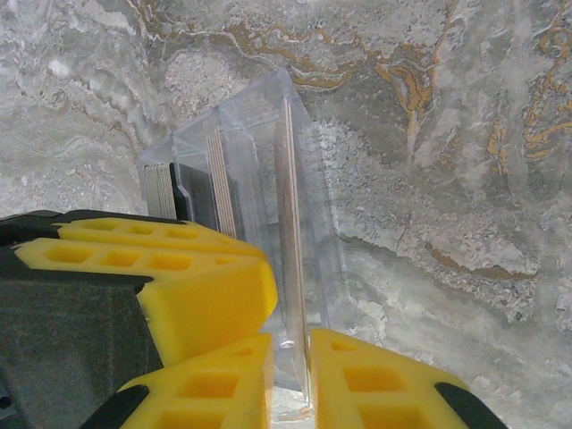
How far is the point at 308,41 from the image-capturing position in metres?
0.174

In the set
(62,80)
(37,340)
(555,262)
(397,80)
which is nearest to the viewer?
(37,340)

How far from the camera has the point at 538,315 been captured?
0.129m

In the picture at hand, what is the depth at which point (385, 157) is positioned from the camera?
0.512 feet

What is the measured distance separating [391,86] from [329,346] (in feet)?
0.394

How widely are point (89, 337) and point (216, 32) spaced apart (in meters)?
0.187

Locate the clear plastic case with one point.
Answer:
(260, 134)

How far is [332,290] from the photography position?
0.544 ft

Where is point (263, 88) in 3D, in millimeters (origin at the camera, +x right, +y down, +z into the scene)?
(-13, -66, 182)

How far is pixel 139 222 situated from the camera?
117mm

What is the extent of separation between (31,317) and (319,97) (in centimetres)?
14.5

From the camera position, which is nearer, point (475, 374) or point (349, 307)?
point (475, 374)

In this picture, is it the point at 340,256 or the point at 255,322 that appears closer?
the point at 255,322

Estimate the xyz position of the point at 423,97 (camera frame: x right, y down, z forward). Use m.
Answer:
(0.058, -0.050, 0.147)

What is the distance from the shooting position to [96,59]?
265 mm

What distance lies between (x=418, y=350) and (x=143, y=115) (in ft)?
0.723

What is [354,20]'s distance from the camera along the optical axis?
0.530ft

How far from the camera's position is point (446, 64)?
0.142 metres
